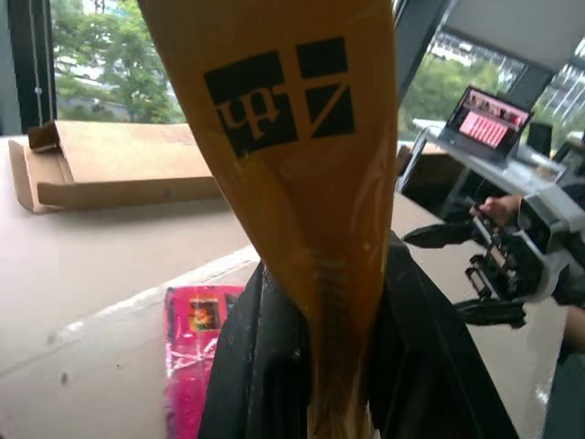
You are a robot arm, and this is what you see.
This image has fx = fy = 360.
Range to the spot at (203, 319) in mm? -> 353
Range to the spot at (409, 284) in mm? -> 66
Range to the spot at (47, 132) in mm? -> 515
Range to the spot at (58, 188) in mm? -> 427
